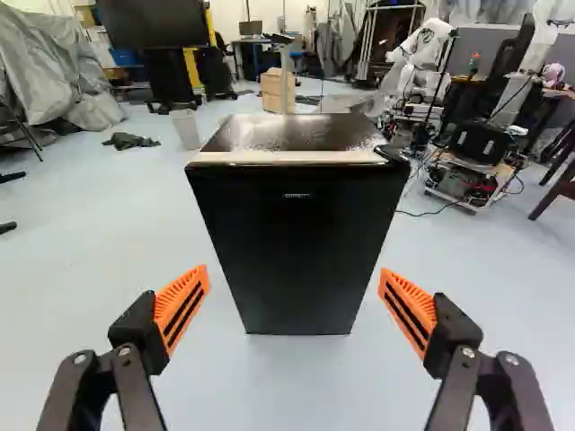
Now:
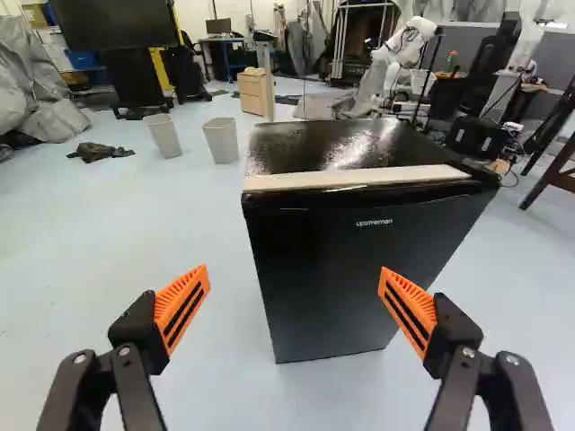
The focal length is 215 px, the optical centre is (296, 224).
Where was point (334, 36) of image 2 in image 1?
[362, 38]
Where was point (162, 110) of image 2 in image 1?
[190, 107]
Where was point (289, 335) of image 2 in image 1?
[252, 304]
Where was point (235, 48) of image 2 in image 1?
[265, 49]
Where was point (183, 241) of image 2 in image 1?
[188, 222]
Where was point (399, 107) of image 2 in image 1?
[411, 109]
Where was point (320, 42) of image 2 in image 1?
[349, 44]
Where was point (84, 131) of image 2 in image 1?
[120, 122]
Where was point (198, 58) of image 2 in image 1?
[227, 59]
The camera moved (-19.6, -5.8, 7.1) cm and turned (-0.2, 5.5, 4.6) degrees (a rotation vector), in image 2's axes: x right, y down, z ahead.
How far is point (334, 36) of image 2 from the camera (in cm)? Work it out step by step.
In image 1: (362, 38)
Lens distortion: small
With the camera's turn undone = (362, 38) rotated by (0.2, -5.5, -4.6) degrees = (325, 37)
Disparity in x = 325 - 334 = -9 px, too small to triangulate
Depth by eye ≈ 481.7 cm
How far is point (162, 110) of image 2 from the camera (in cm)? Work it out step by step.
In image 1: (190, 107)
Lens distortion: small
With the camera's turn undone = (190, 107) rotated by (0.2, -5.5, -4.6) degrees = (153, 110)
Disparity in x = 153 - 162 = -9 px, too small to triangulate
Depth by eye ≈ 384.7 cm
